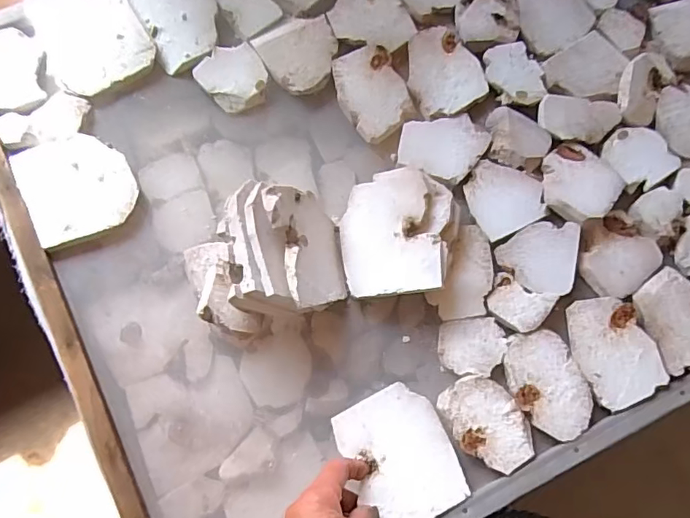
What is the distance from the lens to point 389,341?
546mm

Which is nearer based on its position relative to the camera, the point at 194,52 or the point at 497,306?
the point at 497,306

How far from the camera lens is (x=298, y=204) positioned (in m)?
0.49

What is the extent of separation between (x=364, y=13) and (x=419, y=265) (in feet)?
0.96

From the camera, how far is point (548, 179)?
1.714 feet

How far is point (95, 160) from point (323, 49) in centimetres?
26.4

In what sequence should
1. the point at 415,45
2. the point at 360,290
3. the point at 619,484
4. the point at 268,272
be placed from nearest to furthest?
the point at 268,272, the point at 360,290, the point at 415,45, the point at 619,484

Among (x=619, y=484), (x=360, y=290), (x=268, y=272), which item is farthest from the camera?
(x=619, y=484)

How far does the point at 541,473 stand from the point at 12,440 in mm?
1034

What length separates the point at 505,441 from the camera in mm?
464

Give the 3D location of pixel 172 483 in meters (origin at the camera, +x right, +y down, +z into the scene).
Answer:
(-0.166, 0.216, 0.504)

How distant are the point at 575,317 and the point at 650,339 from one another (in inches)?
2.67

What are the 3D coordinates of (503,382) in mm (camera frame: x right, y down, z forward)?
(148, 116, 489)

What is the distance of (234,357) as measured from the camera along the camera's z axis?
547 mm

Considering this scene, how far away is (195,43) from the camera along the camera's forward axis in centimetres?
56.4

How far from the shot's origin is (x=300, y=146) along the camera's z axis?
59.4cm

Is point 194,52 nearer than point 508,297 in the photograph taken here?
No

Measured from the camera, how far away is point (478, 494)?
45.3 centimetres

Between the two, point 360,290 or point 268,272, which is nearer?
point 268,272

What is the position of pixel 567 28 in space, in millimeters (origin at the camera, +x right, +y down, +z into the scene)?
(243, -251, 571)

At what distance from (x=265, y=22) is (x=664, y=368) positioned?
1.747 feet

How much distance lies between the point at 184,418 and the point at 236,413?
0.05 meters

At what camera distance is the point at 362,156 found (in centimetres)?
58.7
